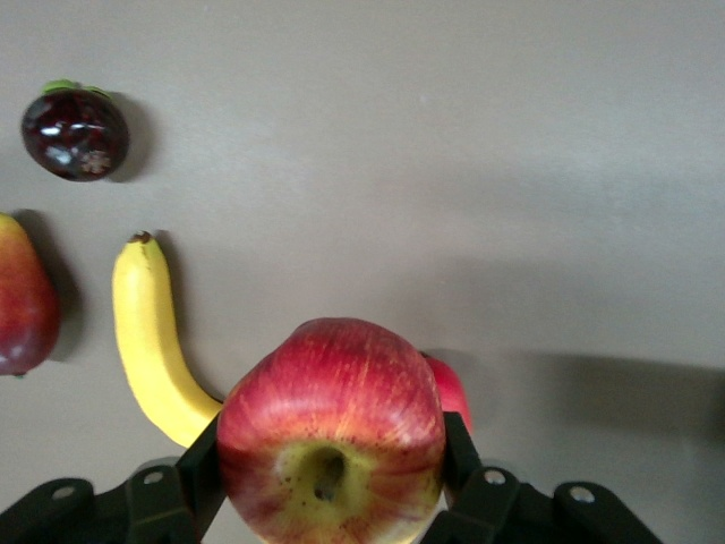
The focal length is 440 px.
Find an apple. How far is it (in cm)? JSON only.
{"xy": [331, 433], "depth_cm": 11.4}
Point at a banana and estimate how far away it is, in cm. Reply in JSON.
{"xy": [167, 391], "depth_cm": 32.9}
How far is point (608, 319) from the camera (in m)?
0.342
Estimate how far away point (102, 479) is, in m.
0.392
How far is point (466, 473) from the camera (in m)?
0.117
